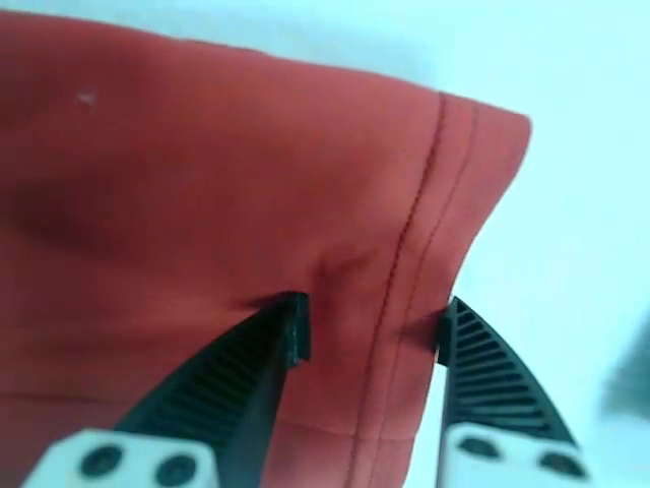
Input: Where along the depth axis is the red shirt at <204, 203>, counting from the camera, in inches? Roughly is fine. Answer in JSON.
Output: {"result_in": 5}
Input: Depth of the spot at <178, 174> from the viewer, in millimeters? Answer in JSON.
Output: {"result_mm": 115}
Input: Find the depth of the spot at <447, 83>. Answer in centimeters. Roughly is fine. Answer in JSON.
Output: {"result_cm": 11}
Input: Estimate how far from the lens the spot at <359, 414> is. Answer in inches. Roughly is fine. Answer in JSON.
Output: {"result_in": 5}
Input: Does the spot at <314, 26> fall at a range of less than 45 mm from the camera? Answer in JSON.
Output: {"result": false}
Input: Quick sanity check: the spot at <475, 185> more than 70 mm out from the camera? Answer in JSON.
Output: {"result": true}
